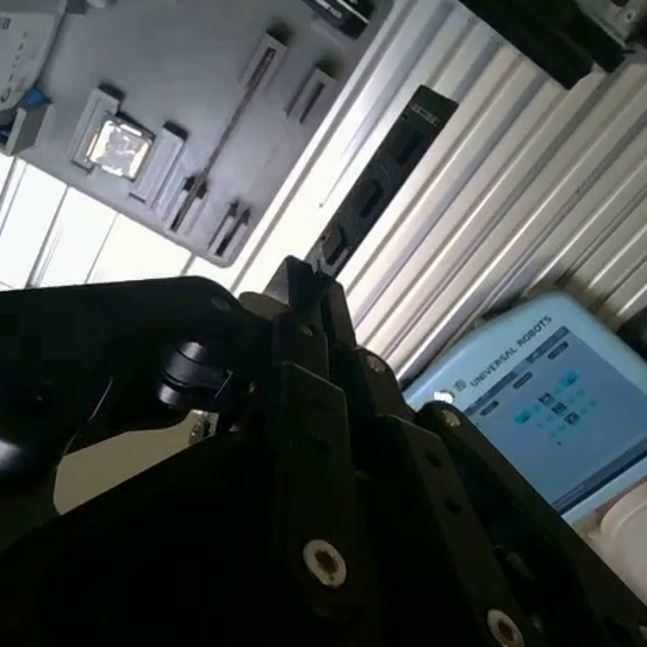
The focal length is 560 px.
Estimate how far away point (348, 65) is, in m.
0.355
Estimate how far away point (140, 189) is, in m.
0.384
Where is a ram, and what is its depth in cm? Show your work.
Location: (381, 181)
Edges: (322, 270), (439, 94)
Apparent size = √((439 - 322)² + (270 - 94)²) = 211 px
True size ≈ 5.3 cm
Distance = focal length × true size / apparent size = 560 × 5.3 / 211 = 14.1 cm
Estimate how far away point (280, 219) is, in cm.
41.1
